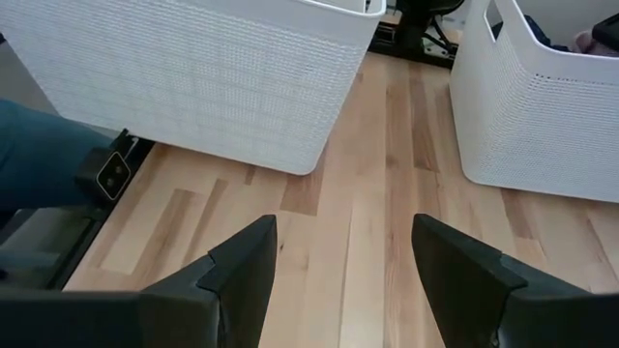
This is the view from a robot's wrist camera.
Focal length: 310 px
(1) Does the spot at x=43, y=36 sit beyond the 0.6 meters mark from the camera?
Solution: No
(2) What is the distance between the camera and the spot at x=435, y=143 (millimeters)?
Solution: 504 millimeters
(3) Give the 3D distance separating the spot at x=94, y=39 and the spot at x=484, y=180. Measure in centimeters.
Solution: 49.0 centimeters
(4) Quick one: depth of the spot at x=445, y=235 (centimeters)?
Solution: 8.6 centimeters
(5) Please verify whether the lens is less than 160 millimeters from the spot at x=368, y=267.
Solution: No
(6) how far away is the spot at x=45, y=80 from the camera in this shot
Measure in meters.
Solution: 0.335 meters
